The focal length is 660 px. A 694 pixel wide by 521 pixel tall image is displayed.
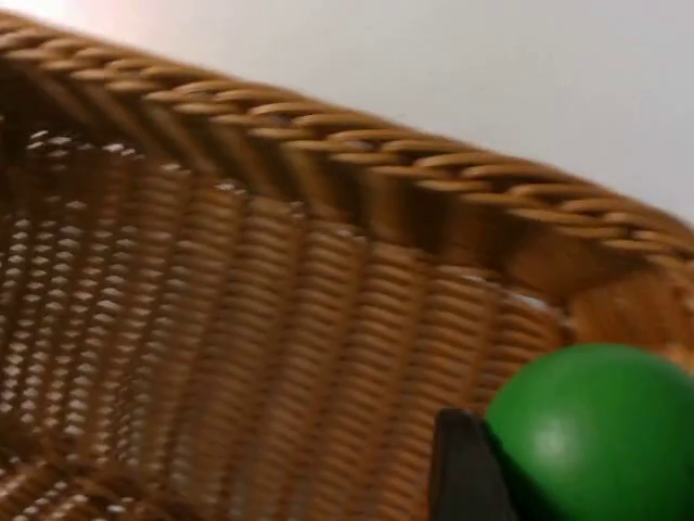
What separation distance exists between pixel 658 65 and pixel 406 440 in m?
0.206

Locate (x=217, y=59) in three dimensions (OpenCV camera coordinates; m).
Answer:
(-0.066, -0.114, 0.344)

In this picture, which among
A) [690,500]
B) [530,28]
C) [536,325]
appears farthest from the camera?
[530,28]

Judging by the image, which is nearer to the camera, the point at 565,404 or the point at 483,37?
the point at 565,404

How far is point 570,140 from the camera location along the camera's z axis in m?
0.311

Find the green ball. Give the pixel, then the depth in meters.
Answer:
(595, 432), 0.101 meters

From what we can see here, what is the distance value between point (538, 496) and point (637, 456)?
0.016 m

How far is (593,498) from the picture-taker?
0.326 ft

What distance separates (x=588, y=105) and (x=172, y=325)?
220mm

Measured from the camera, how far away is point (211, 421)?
305 mm

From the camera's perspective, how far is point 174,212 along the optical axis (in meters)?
0.312

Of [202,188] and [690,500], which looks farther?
[202,188]

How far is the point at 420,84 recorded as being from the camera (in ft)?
1.070

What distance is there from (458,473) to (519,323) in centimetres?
18.6

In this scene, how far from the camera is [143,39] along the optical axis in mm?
350

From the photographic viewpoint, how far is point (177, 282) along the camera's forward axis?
12.28 inches

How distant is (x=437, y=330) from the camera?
0.912 ft

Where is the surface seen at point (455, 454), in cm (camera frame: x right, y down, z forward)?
(1.6, 2.6, 9.9)
